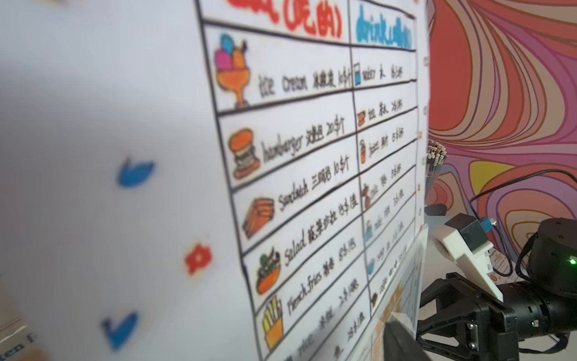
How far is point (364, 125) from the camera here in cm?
10.3

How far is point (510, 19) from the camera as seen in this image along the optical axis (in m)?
0.53

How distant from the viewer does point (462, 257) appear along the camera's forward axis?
282mm

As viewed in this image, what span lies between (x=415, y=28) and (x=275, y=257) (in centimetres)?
12.9

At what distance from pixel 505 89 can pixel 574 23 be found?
0.458ft

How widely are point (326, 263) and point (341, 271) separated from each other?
0.01 meters

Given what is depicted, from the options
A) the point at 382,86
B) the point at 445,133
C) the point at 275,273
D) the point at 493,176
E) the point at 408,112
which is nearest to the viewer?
the point at 275,273

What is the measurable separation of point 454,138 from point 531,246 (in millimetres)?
449

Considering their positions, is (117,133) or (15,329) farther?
(15,329)

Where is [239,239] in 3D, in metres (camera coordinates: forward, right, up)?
(0.066, -0.012, -0.014)

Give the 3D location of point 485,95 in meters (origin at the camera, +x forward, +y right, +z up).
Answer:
(0.595, 0.474, 0.191)

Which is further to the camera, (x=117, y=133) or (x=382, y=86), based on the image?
(x=382, y=86)

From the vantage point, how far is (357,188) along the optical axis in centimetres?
10.6

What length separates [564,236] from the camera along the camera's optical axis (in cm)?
25.5

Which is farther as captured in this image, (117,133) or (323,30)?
(323,30)

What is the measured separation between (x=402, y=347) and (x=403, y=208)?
87 millimetres

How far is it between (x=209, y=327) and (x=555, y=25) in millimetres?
748

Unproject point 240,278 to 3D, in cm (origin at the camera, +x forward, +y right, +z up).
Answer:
(6.7, -1.2, -2.4)

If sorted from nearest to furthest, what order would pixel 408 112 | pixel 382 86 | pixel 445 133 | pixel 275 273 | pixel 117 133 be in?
1. pixel 117 133
2. pixel 275 273
3. pixel 382 86
4. pixel 408 112
5. pixel 445 133

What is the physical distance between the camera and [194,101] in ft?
0.17

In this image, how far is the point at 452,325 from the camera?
0.925 feet

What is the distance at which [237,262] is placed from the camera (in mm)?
65

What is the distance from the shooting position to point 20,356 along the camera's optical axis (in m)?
0.16
